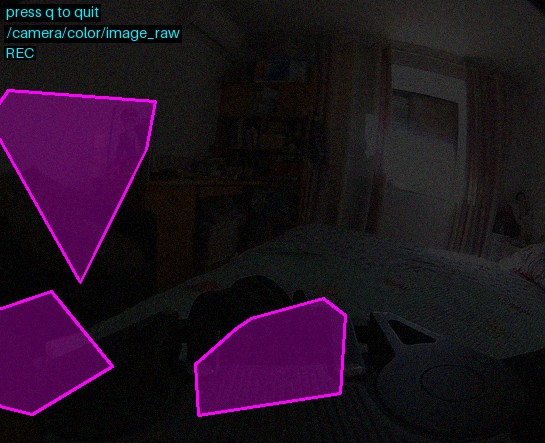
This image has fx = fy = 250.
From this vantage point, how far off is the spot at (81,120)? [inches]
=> The camera is 42.1 in from the spot at (81,120).
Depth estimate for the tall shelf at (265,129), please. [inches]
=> 94.1 in, roughly.
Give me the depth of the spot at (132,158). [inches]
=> The depth is 59.6 in.
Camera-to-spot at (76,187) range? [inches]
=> Looks like 46.6 in.
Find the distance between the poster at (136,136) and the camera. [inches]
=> Estimated at 59.0 in.
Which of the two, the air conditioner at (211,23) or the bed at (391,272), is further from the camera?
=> The air conditioner is further away.
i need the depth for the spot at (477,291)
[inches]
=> Somewhere near 32.2 in.
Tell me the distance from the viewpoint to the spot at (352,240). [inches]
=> 56.9 in.
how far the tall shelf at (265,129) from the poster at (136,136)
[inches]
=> Roughly 51.3 in.
